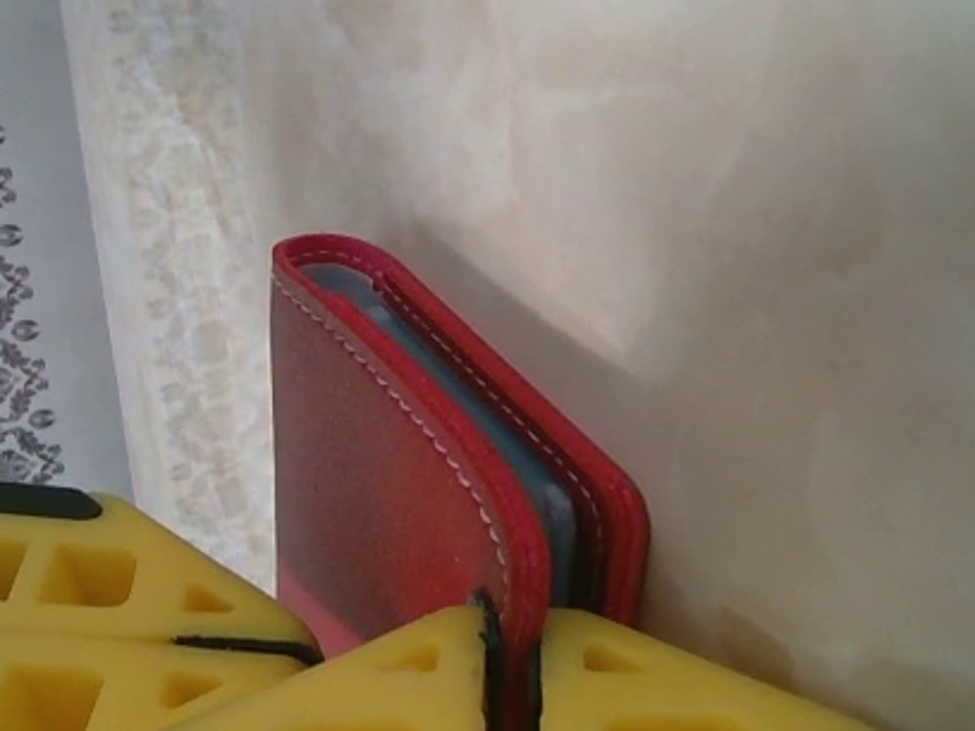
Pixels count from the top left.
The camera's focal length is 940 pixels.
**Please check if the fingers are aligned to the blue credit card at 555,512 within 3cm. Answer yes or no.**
yes

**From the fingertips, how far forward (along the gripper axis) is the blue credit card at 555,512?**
That'd be 0.2in.

